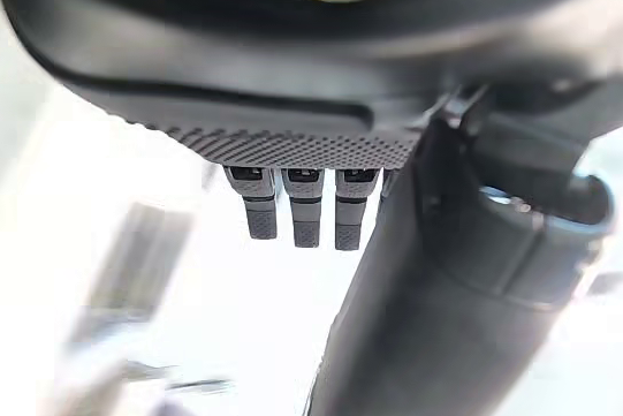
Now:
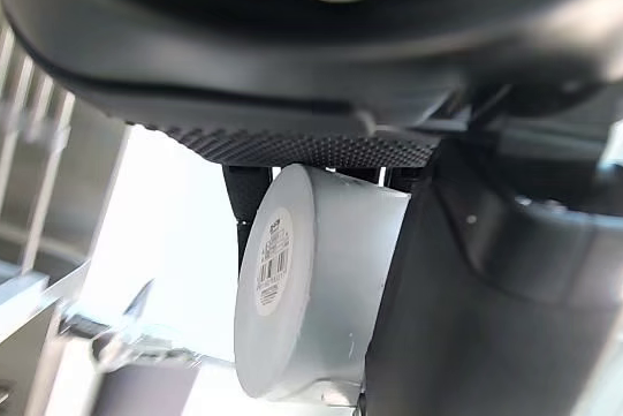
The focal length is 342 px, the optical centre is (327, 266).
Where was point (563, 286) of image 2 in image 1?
moved
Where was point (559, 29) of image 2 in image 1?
on the gripper
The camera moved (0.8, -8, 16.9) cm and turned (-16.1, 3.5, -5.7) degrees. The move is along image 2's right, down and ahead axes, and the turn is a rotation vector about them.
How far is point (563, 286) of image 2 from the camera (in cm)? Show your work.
Match in image 1: it moved, so can't triangulate
Depth ≈ 4.4 cm
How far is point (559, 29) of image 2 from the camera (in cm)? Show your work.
Match in image 1: it moves with the camera, so can't triangulate
Depth ≈ 3.6 cm
